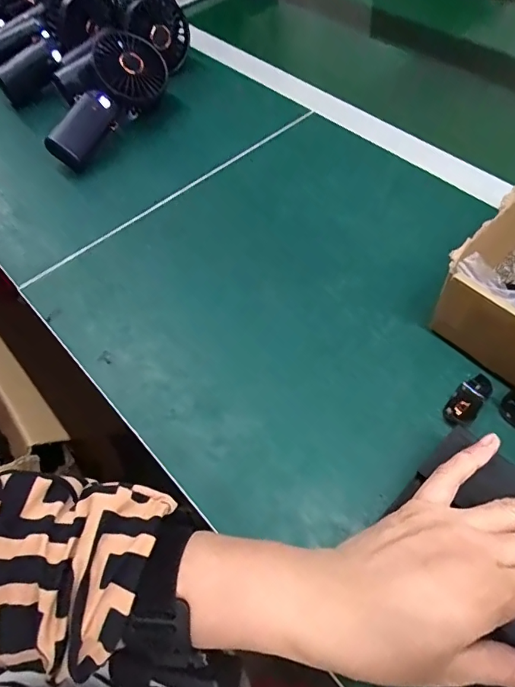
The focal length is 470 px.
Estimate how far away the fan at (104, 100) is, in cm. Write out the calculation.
Edges: (45, 147), (154, 47)
Actual size ≈ 19.5 cm
Size in the image = sqrt((154 - 45)^2 + (147 - 47)^2) = 148 px
Depth = focal length * actual size / size in the image = 470 * 19.5 / 148 = 61.9 cm
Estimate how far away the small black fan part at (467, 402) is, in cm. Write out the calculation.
Edges: (485, 376), (451, 425)
Actual size ≈ 4.5 cm
Size in the image = sqrt((485 - 451)^2 + (425 - 376)^2) = 60 px
Depth = focal length * actual size / size in the image = 470 * 4.5 / 60 = 35.2 cm
